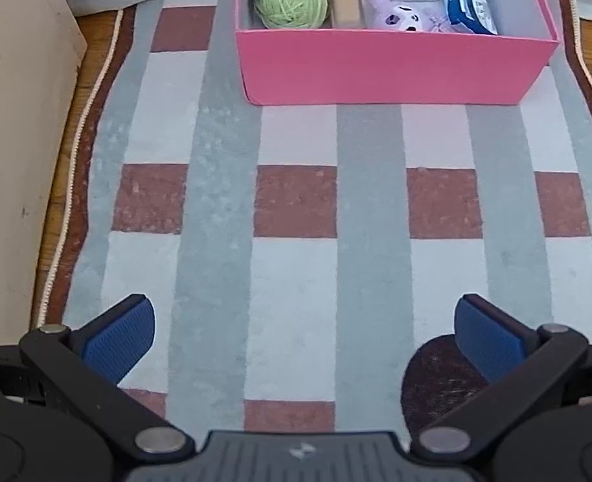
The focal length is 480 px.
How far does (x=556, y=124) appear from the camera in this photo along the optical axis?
0.439 meters

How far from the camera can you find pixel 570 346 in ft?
0.277

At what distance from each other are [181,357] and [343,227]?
0.563ft

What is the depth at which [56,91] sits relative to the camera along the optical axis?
1.362 ft

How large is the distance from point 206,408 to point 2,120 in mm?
282

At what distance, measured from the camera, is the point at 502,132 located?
1.430 ft

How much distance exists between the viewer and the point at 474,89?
41.9 centimetres

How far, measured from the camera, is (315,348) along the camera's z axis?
0.376m

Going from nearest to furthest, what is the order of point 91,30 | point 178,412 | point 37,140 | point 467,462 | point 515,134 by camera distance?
point 467,462, point 178,412, point 37,140, point 515,134, point 91,30

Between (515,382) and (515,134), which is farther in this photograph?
(515,134)

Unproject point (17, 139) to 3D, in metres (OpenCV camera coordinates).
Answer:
(-0.238, -0.080, 0.357)

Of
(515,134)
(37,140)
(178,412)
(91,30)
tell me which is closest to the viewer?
(178,412)

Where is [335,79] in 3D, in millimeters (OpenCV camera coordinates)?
(34, -140, 405)

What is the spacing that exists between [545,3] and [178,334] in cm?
42.8

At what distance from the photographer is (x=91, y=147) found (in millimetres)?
433

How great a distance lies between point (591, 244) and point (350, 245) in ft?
0.769

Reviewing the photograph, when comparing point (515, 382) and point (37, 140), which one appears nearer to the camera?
point (515, 382)

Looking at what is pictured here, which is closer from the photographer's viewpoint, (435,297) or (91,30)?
(435,297)

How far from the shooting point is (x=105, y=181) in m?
0.421

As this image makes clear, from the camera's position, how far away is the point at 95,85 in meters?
0.457

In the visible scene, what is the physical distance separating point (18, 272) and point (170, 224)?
14.2 centimetres

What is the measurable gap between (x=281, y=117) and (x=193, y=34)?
0.146 meters

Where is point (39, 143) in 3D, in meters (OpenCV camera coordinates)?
(-0.236, -0.085, 0.394)
